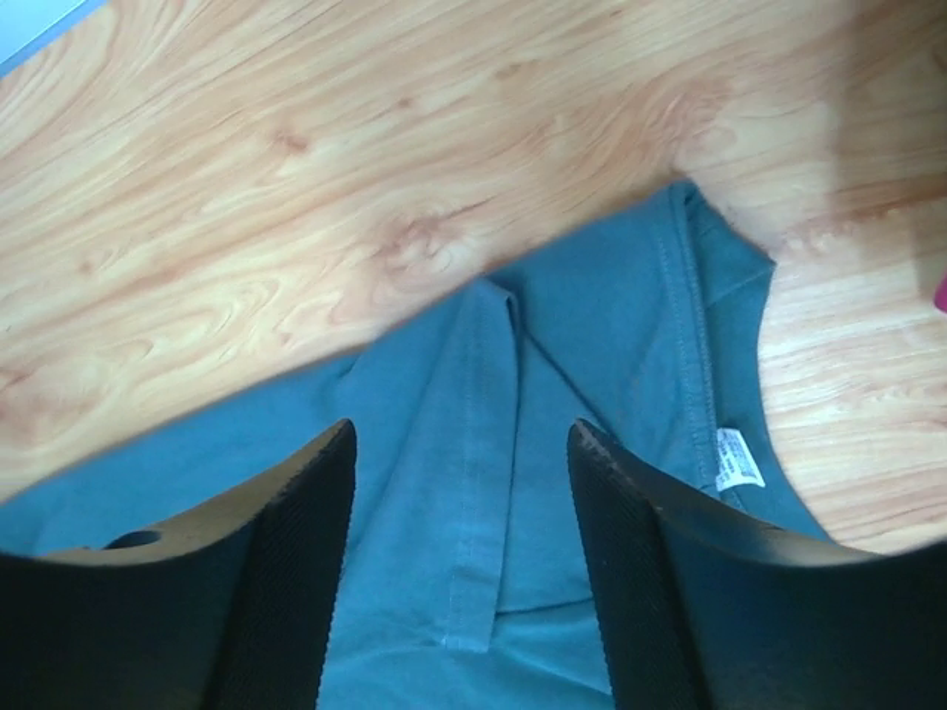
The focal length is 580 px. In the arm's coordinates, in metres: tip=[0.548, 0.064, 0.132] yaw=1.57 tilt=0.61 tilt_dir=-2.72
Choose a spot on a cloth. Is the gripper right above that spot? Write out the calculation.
Cloth: pixel (623, 329)
Spot straight below the gripper: (530, 328)
Offset right in the image: about 0.038 m
Offset up in the image: about 0.003 m
Image right, in the arm's axes = (cos(yaw), sin(yaw)) = (cos(1.57), sin(1.57)) = (0.001, 1.000)
Image up, in the arm's axes = (-sin(yaw), cos(yaw)) = (-1.000, 0.001)
Move = offset right * image right + offset up * image up = 0.038 * (0.001, 1.000) + 0.003 * (-1.000, 0.001) = (-0.003, 0.038) m
New position = tip + move = (0.548, 0.064) + (-0.003, 0.038) = (0.545, 0.102) m
Length of the move = sqrt((-0.003)^2 + 0.038^2) = 0.038 m
Lined up (within 0.02 m)? 0.038 >= 0.02, so no
